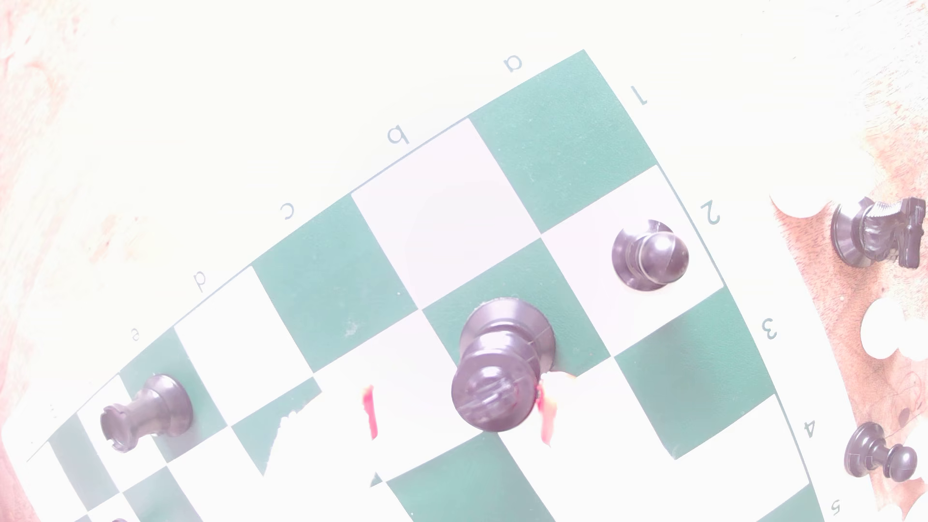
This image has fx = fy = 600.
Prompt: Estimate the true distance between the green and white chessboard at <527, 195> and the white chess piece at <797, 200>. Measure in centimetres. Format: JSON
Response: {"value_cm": 8.0}

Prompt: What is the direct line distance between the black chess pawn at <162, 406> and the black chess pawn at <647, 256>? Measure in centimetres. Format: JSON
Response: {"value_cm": 14.9}

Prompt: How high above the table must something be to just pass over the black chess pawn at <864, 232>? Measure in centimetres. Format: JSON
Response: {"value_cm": 3.7}

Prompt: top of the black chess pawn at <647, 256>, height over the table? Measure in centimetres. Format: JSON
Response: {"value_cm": 3.1}

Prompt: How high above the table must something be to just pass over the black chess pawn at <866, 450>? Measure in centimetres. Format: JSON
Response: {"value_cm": 3.0}

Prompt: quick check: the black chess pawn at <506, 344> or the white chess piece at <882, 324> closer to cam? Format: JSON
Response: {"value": "black chess pawn"}

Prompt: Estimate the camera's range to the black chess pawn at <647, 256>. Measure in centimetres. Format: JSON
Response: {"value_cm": 12.9}

